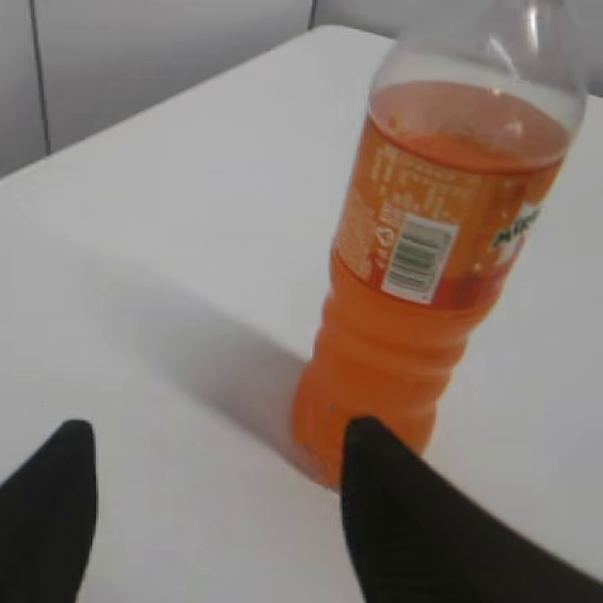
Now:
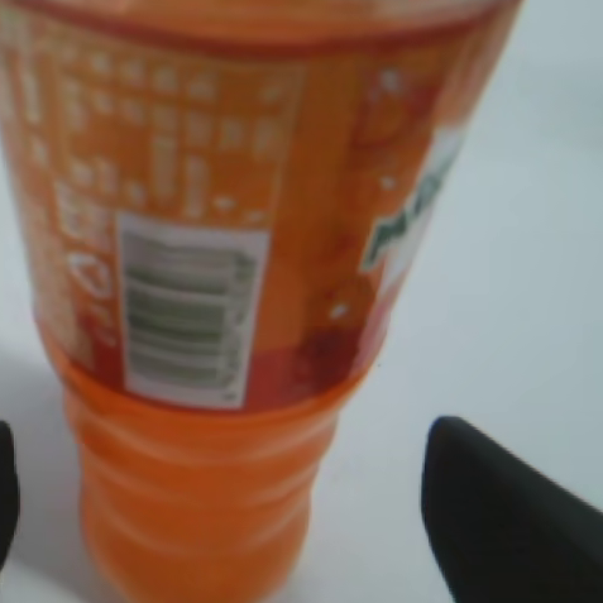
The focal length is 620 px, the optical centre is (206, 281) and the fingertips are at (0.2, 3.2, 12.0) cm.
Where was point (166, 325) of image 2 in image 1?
[409, 258]
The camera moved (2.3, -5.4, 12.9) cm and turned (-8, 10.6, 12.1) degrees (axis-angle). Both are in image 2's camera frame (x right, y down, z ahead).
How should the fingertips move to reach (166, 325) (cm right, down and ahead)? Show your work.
Same point in image 1: (409, 258)
Lens distortion: small
With the camera's turn undone = (409, 258) rotated by (8, -10.6, -12.1) degrees = (273, 144)
Disparity in y = 144 - 325 = -181 px
Pixels from centre = 144 - 281 = -137 px
Depth = (focal length * move down - pixels from centre * move ahead) / disparity = (620 * (-5.4) - (-137) * 12.9) / (-181) = (-3348 - (-1767.3)) / (-181) = -1580.7 / (-181) = 8.7 cm
Right of the camera = (x - centre x) * depth / focal length = (166 - 206) * 8.7 / 620 = -0.6 cm
Down from the camera = (y - centre y) * depth / focal length = (325 - 281) * 8.7 / 620 = 0.6 cm
From the fingertips = (right, down, depth) - fingertips = (-0.6, 0.6, 8.7) - (0.2, 3.2, 12.0) = (-0.8, -2.6, -3.3) cm
Between the fingers? no
